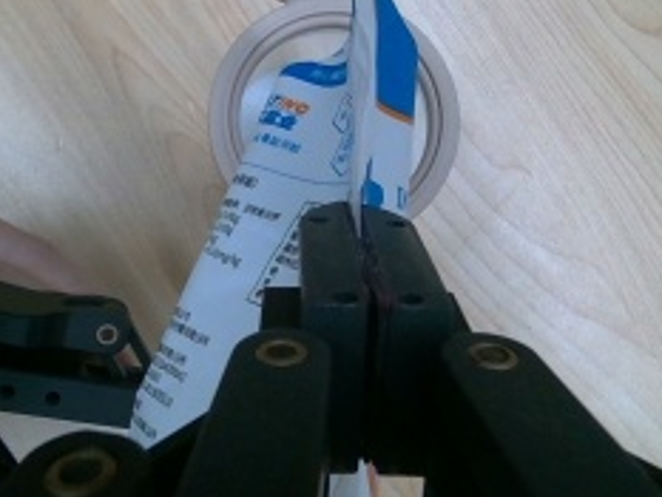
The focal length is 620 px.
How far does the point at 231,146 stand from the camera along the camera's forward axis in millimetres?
188

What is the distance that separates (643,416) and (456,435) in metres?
0.273

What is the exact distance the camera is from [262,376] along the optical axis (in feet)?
0.226

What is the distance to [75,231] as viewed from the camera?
271 mm

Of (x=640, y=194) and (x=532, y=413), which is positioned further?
(x=640, y=194)

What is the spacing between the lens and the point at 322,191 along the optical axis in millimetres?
137

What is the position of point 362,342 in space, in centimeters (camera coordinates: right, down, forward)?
(0.4, 1.2, 8.2)

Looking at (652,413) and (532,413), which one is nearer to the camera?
(532,413)

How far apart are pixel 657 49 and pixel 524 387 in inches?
11.57

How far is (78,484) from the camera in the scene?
5.7 cm

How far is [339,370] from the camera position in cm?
8.2

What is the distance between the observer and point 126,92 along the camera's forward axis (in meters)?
0.274

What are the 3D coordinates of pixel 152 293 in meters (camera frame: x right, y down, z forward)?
(-0.081, 0.020, 0.275)

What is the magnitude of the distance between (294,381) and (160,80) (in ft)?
0.782

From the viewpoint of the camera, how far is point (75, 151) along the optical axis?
0.891 feet

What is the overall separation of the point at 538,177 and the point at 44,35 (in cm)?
23.8

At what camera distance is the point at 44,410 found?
0.141 metres

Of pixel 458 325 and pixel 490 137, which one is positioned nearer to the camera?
pixel 458 325

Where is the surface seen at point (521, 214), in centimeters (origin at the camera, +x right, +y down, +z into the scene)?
(8.9, -1.6, 29.5)

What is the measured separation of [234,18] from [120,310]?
0.597ft

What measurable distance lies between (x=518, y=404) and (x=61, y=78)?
0.872 ft
